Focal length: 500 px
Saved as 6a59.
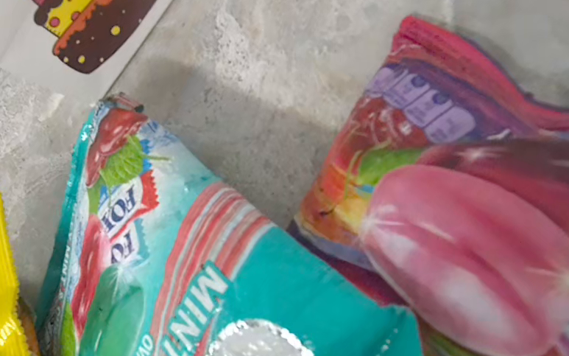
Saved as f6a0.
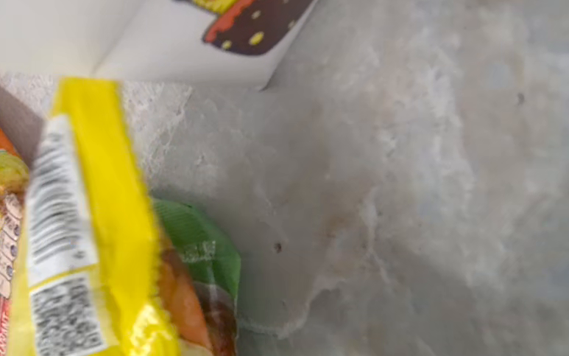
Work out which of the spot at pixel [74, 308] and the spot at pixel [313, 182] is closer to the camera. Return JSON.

{"estimate": "spot at pixel [74, 308]"}

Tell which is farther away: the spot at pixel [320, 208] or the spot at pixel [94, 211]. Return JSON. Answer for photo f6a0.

{"estimate": "spot at pixel [320, 208]"}

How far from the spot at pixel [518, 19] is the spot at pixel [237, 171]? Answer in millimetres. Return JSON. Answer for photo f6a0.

{"estimate_mm": 71}

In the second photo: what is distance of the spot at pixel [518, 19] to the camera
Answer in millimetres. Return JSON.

{"estimate_mm": 101}

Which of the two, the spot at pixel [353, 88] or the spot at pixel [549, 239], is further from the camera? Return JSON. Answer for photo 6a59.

{"estimate": "spot at pixel [353, 88]"}

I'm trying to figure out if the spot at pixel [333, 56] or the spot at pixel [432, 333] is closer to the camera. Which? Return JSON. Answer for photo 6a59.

{"estimate": "spot at pixel [432, 333]"}

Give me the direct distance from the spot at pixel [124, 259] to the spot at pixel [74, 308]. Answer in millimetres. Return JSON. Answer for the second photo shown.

{"estimate_mm": 14}

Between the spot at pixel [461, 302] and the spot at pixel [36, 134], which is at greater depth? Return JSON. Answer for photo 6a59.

{"estimate": "spot at pixel [36, 134]"}

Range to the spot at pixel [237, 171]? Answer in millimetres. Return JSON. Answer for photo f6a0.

{"estimate_mm": 142}

